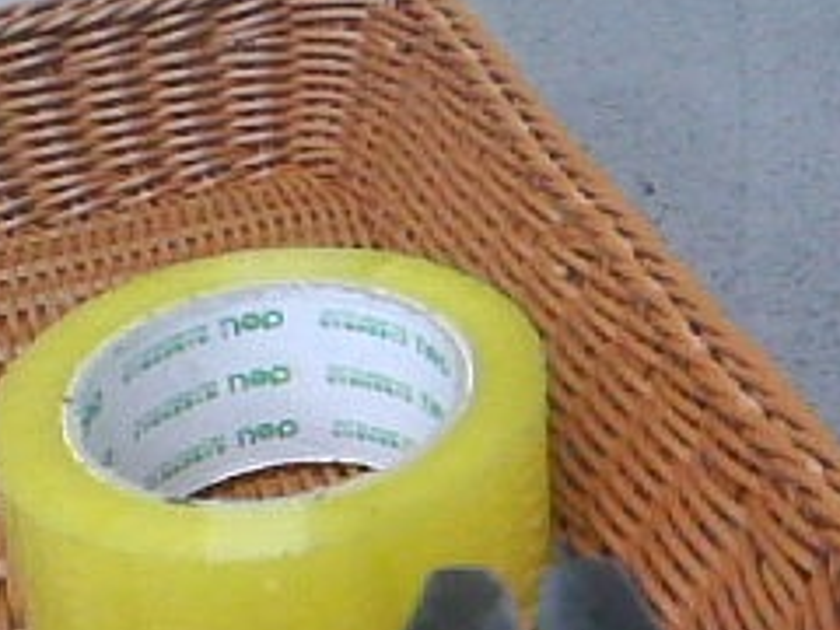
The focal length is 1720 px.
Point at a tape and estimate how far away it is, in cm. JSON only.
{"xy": [211, 628], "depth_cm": 30.8}
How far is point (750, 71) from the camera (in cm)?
61.7
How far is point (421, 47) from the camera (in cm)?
49.7
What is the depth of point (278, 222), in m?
0.508
